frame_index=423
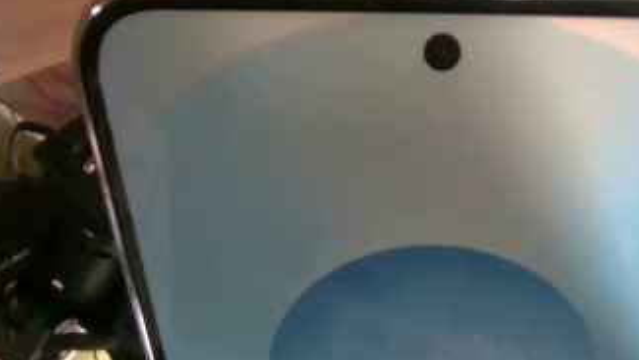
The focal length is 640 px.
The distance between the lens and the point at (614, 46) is 6 cm.
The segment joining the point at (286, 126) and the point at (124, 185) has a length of 2 cm.
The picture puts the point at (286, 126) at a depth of 7 cm.
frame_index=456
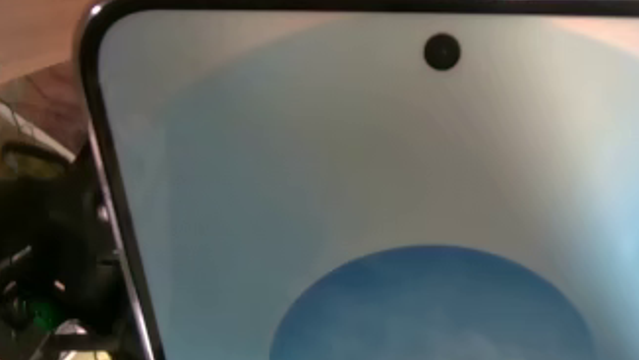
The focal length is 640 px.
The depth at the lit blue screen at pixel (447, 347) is 8 cm.
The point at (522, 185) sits 7 cm from the camera.
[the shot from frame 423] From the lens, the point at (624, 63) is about 6 cm away.
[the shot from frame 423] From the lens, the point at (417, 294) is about 7 cm away.
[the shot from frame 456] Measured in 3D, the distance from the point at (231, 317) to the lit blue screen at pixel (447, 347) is 3 cm.
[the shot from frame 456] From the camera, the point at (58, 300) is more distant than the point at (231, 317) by 37 cm.
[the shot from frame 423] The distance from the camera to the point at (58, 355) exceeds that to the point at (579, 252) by 39 cm.
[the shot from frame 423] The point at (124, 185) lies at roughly 7 cm from the camera.
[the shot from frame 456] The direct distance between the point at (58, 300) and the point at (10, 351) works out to 5 cm.
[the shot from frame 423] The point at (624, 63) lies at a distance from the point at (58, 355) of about 46 cm.
